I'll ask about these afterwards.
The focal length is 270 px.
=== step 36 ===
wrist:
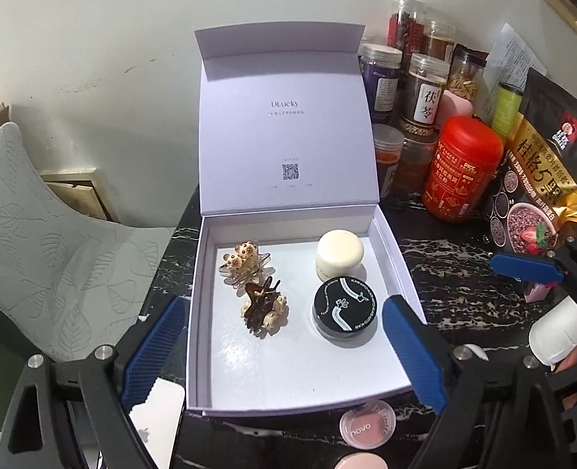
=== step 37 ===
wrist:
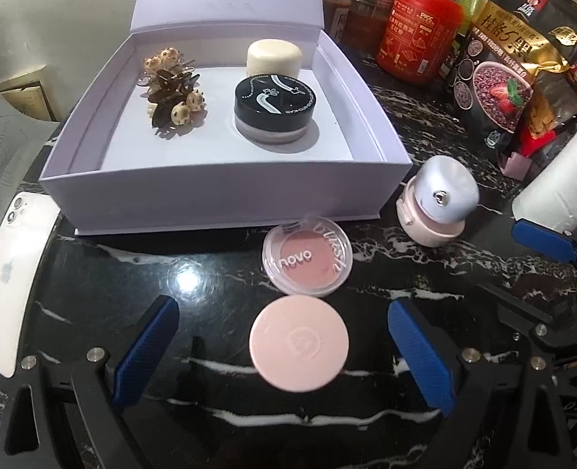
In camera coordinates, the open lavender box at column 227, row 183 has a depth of 5 inches.
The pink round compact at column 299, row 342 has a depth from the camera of 5 inches.
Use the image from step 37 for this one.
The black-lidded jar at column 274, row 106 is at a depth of 7 inches.
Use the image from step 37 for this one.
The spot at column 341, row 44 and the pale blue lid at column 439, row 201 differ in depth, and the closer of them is the pale blue lid at column 439, row 201.
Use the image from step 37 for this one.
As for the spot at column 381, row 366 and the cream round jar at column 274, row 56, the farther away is the cream round jar at column 274, row 56.
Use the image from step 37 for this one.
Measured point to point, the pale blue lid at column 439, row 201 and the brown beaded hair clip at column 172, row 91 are 9 inches apart.
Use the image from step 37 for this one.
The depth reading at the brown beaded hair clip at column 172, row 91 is 7 inches.
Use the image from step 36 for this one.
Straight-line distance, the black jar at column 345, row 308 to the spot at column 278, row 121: 9 inches.
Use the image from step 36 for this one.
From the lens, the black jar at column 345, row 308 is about 11 inches away.
